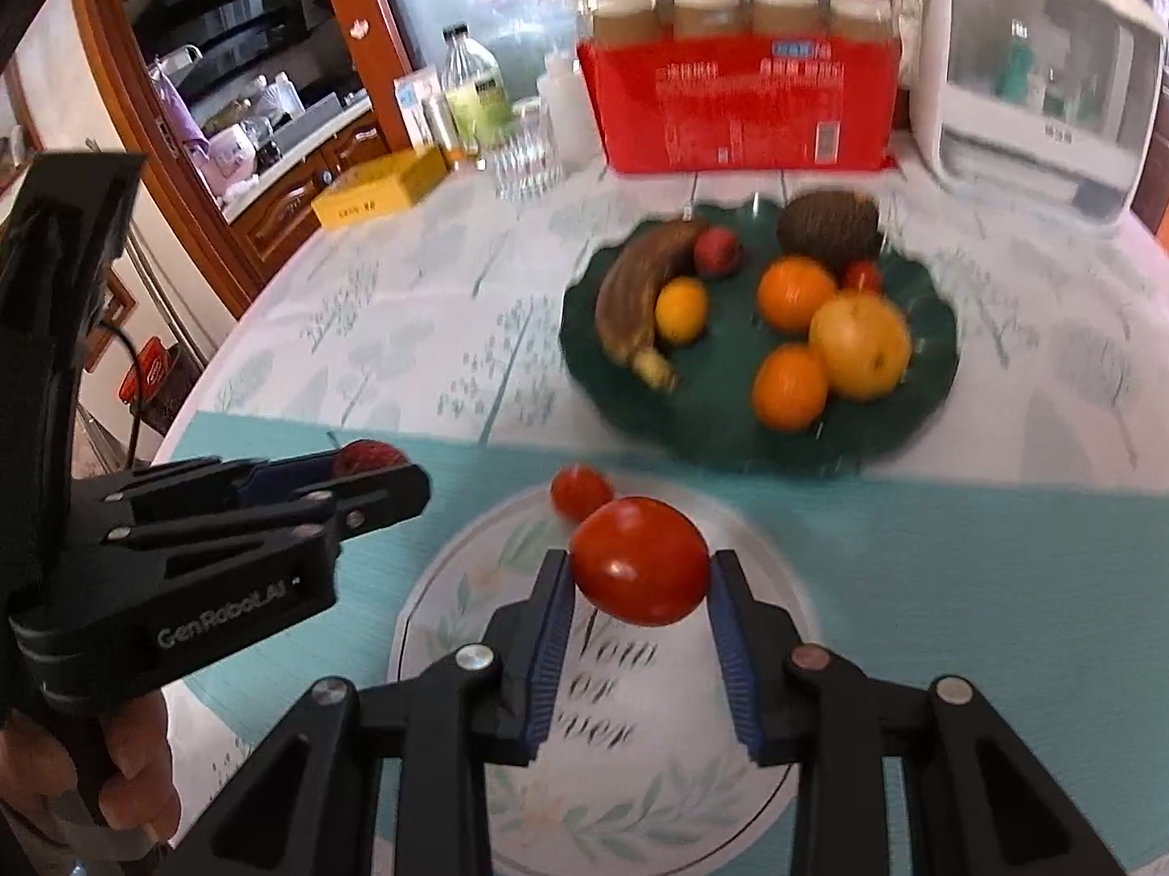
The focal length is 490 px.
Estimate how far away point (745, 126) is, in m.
0.38
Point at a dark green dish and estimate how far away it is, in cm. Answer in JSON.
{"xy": [707, 424], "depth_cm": 25.0}
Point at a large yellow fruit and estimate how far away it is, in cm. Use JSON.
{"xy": [859, 337], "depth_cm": 21.6}
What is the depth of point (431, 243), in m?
0.44
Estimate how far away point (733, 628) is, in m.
0.09
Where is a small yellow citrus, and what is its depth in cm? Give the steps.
Position in the image: (685, 301)
Edges: (655, 311), (707, 311)
Span in pixels = 707 - 655 = 52 px
True span ≈ 3.0 cm
Depth = focal length × true span / span in pixels = 490 × 3.0 / 52 = 28.3 cm
